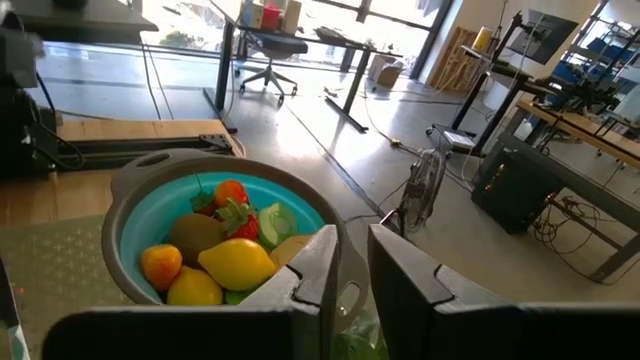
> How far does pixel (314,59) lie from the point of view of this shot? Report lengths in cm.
From the viewpoint of this photo, pixel (314,59) is 455.0 cm away.
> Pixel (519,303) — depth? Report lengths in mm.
Seen from the camera, pixel (519,303) lies at a depth of 1927 mm.
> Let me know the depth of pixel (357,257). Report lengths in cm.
The range from the camera to pixel (357,257) is 28.6 cm.
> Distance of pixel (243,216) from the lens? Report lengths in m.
The distance from the camera to pixel (243,216) is 0.289 m.
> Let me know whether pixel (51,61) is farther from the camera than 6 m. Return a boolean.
false
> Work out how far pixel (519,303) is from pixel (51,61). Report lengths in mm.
Pixel (51,61) lies at a distance from pixel (519,303) of about 3833 mm.
